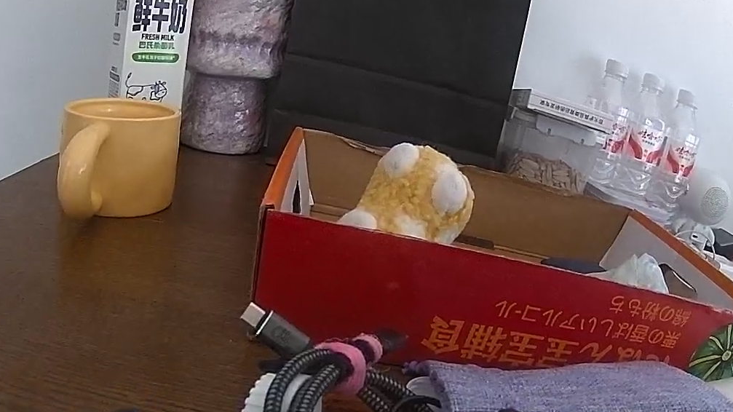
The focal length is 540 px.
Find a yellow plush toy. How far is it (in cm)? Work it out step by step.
Pixel: (418, 193)
Edges: (369, 182), (472, 201)
Size in pixels = sqrt((472 - 369)**2 + (201 - 182)**2) = 105 px
True size ~ 5.8 cm
Distance = focal length * true size / size in pixels = 540 * 5.8 / 105 = 29.8 cm
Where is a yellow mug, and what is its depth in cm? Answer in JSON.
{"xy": [119, 148], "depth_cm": 36.5}
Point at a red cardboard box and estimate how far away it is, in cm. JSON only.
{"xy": [483, 302], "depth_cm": 25.6}
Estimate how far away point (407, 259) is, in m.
0.248
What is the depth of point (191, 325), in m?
0.280
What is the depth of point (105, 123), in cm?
35.4
